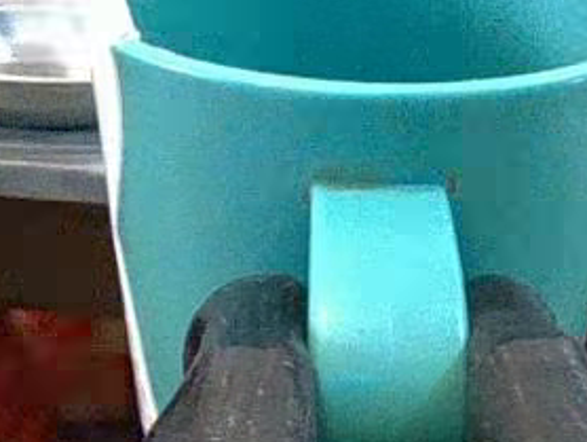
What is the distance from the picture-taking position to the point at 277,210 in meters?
0.097

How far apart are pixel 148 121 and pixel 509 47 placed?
2.99 inches

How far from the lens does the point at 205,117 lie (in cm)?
9.5

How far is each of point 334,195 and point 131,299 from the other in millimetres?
50

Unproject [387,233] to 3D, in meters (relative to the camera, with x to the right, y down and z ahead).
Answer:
(0.009, 0.001, 0.086)

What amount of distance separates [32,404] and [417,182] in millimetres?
745

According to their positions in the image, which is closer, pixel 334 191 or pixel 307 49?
pixel 334 191

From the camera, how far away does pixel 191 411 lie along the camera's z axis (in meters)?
0.069

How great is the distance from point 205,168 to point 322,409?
3.5 centimetres

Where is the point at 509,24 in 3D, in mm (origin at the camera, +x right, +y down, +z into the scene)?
(38, -34, 152)

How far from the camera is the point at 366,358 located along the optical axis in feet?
0.251

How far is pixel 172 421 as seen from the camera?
6.8 centimetres

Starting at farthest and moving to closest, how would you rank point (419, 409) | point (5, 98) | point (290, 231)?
point (5, 98) → point (290, 231) → point (419, 409)

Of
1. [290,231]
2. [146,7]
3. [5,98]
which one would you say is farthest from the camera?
[5,98]

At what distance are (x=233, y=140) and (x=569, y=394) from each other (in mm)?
45

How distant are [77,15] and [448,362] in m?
0.484

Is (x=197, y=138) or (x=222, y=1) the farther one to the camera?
(x=222, y=1)

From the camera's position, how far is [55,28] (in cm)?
51.2

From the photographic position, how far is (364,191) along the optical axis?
0.298ft

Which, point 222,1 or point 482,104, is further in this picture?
point 222,1

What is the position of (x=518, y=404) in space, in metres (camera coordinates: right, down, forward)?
(0.018, 0.015, 0.069)

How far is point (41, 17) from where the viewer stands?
51.2 cm

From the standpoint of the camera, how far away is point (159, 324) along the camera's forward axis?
12.2 cm
